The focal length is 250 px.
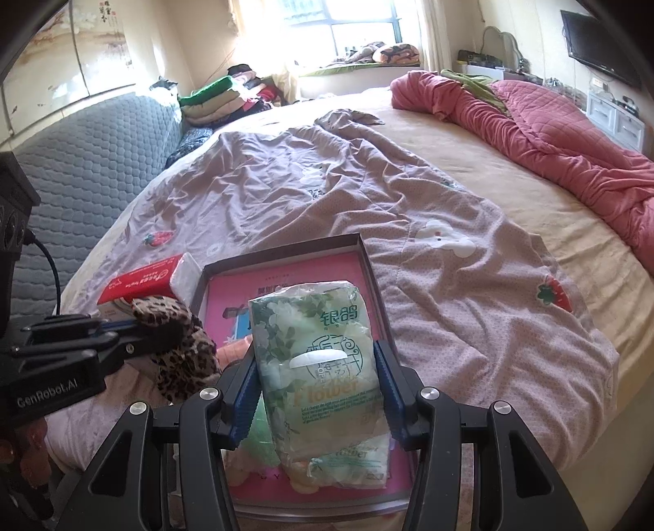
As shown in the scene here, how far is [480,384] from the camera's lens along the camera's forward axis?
186mm

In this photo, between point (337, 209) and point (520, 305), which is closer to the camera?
point (520, 305)

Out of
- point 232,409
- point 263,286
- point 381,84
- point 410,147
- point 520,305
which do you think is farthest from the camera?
point 381,84

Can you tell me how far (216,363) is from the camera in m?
0.144

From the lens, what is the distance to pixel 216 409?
2.81 inches

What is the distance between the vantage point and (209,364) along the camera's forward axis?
0.459 feet

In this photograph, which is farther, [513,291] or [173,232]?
[173,232]

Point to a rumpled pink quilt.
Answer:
[572, 139]

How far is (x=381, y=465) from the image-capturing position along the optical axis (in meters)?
0.122

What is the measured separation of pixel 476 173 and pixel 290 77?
7.537 ft

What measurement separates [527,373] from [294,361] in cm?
23.7

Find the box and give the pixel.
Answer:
(364, 262)

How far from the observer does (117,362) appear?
8.7cm

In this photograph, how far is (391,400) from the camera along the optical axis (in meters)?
0.081

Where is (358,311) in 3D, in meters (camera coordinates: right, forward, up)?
(0.017, 0.116, -0.015)

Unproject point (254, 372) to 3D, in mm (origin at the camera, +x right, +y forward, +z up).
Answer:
(-27, 95, -38)

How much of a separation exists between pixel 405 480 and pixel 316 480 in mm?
84

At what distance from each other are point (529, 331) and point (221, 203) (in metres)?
0.598

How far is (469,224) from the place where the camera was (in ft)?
1.046

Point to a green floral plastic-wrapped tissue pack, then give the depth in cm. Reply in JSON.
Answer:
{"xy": [319, 368], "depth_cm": 9.4}
